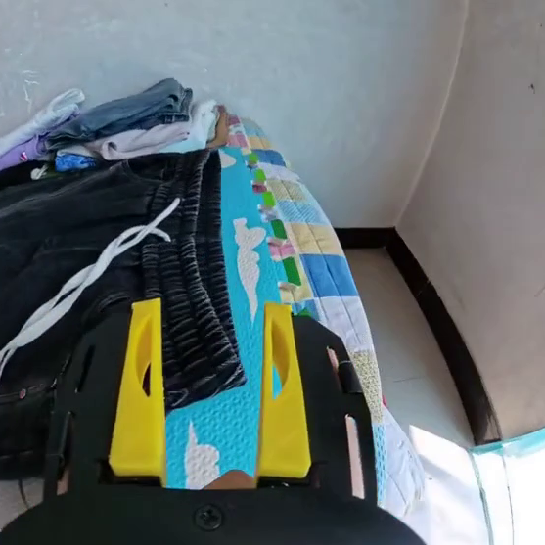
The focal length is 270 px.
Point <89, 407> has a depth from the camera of 5.7 centimetres.
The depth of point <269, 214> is 39.7 centimetres.
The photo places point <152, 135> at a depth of 48.2 centimetres.
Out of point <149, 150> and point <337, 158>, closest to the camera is point <149, 150>.
